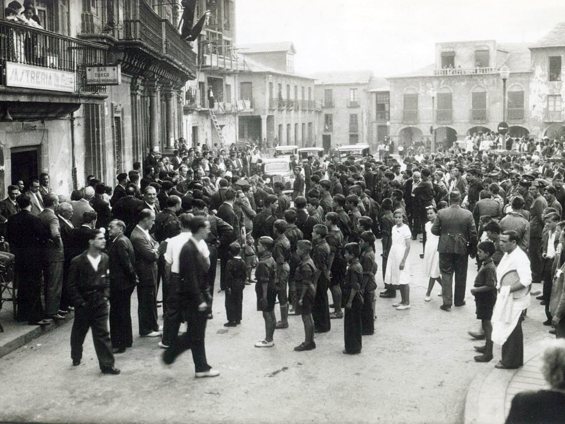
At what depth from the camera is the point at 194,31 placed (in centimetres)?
2431

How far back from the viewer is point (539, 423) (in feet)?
13.3

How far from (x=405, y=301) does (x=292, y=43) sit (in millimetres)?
29884

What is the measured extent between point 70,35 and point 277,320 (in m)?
9.40

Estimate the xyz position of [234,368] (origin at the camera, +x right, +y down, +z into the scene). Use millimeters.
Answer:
(-565, 1837, 7689)

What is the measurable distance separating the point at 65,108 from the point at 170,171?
3.45 m

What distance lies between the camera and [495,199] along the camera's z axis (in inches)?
483

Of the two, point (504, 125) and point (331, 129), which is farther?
point (331, 129)

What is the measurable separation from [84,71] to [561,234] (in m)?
10.2

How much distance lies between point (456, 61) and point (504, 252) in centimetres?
3670

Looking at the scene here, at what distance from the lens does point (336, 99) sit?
6589 centimetres

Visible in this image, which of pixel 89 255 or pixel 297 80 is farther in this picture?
pixel 297 80

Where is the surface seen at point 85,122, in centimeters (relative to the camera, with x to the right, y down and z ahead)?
(-497, -225, 1656)

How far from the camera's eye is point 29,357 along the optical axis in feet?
26.6

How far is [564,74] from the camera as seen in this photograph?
26770 mm

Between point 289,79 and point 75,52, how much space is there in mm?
32624

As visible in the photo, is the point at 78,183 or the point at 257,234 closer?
the point at 257,234

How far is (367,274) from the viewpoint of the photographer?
28.1ft

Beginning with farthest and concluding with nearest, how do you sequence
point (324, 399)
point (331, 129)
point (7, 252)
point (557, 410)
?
point (331, 129) > point (7, 252) > point (324, 399) > point (557, 410)

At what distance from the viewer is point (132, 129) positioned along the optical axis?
70.0ft

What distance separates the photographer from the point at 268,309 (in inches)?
329

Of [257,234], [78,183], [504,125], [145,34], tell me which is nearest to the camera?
[257,234]

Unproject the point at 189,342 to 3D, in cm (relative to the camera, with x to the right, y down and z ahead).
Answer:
(-103, 145, 728)
